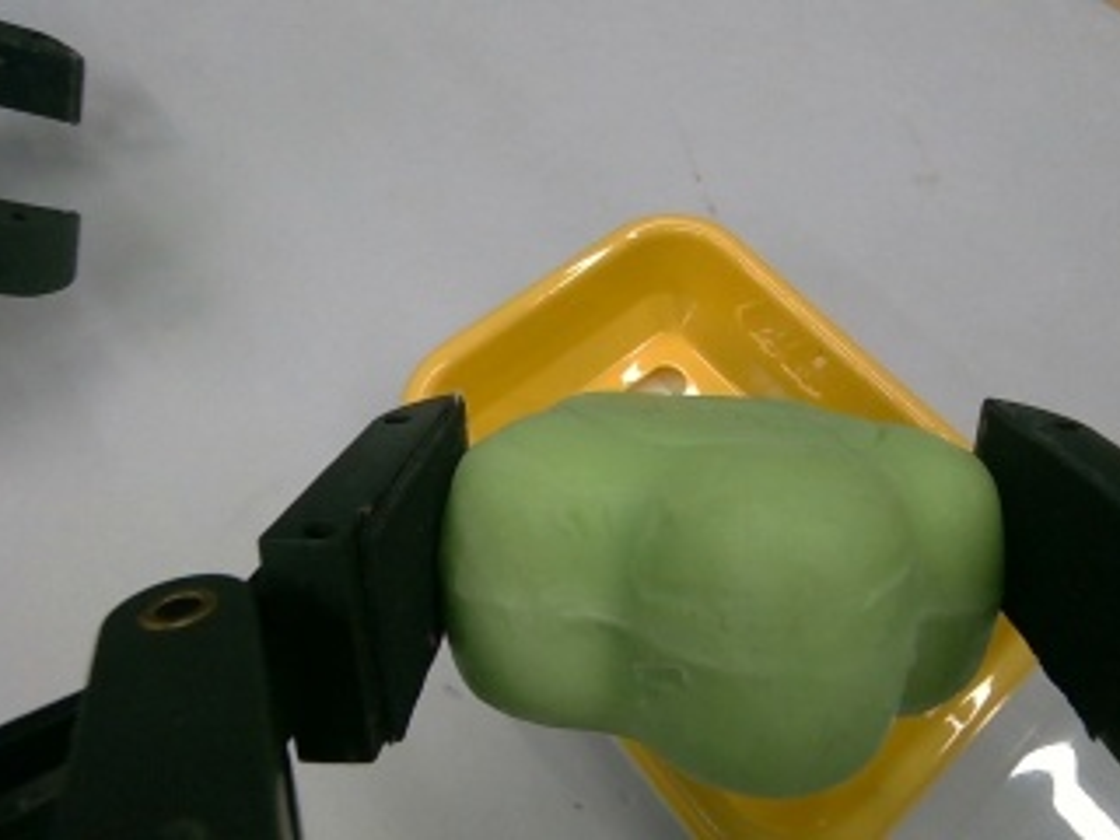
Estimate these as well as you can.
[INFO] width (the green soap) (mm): 39
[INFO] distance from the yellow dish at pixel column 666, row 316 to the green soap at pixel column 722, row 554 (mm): 137
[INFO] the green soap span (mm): 61
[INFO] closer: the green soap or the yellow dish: green soap
